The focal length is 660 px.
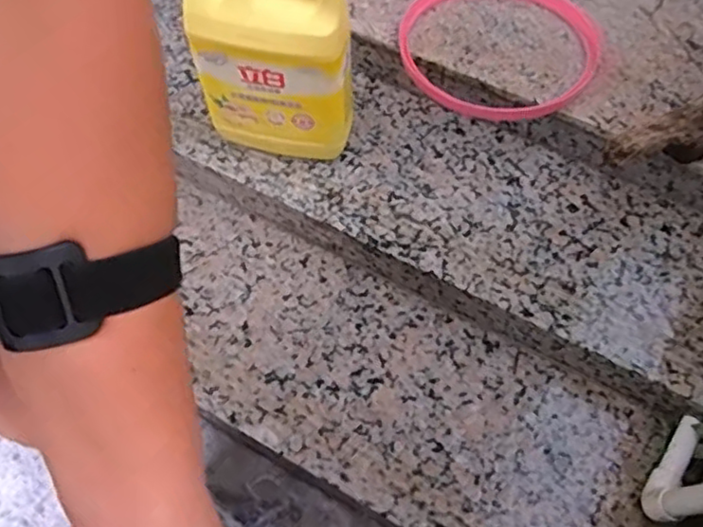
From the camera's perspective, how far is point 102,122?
0.737 feet

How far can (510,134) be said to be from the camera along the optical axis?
84.8 cm

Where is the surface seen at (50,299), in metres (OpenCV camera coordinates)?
(-0.103, 0.012, 0.232)

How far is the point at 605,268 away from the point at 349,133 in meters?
0.358

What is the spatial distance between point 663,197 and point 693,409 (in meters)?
0.258

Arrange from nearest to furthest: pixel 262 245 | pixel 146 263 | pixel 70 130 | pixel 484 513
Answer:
pixel 70 130
pixel 146 263
pixel 484 513
pixel 262 245

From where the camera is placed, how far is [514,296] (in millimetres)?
735

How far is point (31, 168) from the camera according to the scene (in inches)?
8.56

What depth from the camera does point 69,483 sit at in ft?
0.880

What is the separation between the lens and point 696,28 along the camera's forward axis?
0.823m

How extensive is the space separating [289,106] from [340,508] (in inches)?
18.54

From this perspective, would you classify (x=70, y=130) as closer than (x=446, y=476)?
Yes

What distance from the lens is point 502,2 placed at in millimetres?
867

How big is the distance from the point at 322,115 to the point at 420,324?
0.275 metres

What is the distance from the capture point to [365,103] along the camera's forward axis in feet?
2.931

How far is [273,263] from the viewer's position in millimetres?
848

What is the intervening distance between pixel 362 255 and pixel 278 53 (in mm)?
267

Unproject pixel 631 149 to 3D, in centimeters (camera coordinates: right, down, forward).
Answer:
(28.8, -11.8, 65.9)

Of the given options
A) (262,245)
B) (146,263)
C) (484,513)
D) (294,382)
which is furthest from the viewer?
(262,245)

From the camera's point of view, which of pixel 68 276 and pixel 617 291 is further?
pixel 617 291

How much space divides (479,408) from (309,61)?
0.426 metres

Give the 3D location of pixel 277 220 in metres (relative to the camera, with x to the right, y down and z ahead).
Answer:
(-0.097, -0.057, 0.871)

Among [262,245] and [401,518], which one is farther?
[262,245]
